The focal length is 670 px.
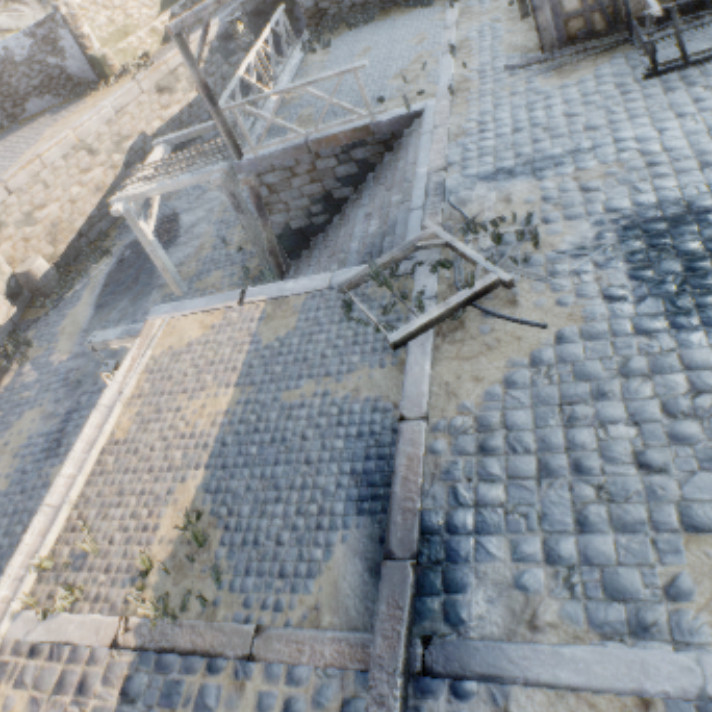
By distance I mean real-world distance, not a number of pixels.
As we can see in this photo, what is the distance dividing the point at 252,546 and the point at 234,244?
483 inches

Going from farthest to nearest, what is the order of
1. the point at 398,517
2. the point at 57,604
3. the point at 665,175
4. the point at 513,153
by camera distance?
1. the point at 513,153
2. the point at 665,175
3. the point at 57,604
4. the point at 398,517

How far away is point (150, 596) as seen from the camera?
20.3 feet

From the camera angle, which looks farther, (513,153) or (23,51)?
(23,51)

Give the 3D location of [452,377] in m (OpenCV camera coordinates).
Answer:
(0.93, 0.17, 7.09)

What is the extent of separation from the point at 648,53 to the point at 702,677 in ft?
27.4

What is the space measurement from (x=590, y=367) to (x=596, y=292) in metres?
1.03

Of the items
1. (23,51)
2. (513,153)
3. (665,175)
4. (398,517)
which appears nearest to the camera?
(398,517)

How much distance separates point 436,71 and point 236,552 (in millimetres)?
10006

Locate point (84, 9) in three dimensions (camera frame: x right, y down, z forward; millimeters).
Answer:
(-10173, -13004, 22283)

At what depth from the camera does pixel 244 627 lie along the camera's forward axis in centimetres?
593

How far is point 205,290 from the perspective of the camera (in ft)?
53.8

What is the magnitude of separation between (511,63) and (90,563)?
1018 centimetres

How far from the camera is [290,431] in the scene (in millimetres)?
7364

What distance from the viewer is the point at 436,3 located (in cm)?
1563

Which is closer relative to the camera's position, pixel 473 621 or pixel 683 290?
pixel 473 621

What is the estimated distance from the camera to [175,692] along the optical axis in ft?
18.8

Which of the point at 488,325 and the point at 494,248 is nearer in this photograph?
the point at 488,325

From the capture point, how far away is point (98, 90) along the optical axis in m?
22.8

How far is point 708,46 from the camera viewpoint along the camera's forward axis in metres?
9.49

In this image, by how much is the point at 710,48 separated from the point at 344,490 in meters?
8.00

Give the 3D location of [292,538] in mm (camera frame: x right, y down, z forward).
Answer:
(-632, 1629, 6429)

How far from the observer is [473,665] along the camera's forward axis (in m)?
5.19
